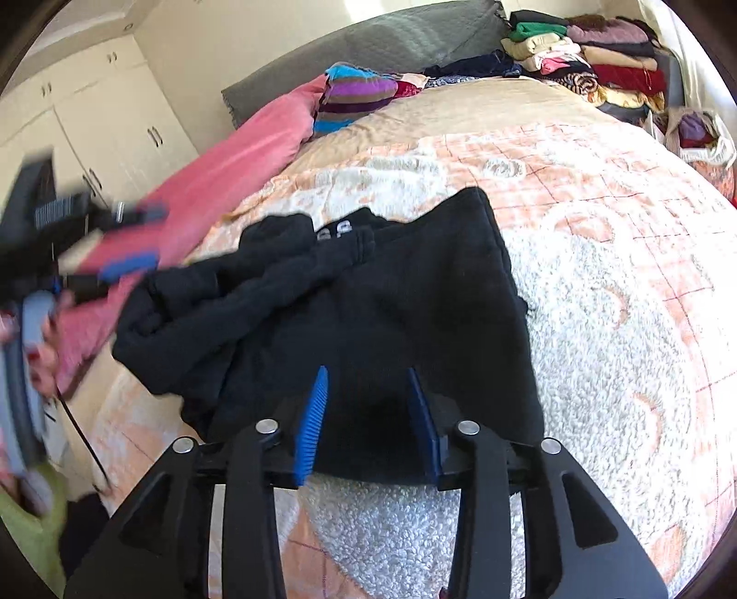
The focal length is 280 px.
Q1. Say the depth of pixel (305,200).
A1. About 44.6 centimeters

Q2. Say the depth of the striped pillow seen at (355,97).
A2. About 87.6 centimeters

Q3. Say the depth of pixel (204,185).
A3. About 58.3 centimeters

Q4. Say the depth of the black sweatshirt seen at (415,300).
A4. About 16.7 centimeters

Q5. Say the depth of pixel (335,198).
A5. About 40.3 centimeters

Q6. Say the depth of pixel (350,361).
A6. About 15.3 centimeters

